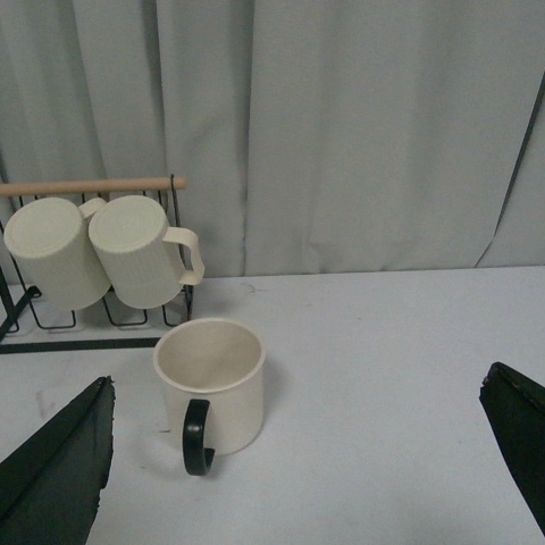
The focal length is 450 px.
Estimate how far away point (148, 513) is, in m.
0.346
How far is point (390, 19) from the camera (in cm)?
44.7
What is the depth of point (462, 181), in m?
0.542
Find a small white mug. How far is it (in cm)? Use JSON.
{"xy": [44, 235], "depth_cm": 42.2}
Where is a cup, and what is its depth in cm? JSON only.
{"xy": [209, 358], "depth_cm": 44.0}
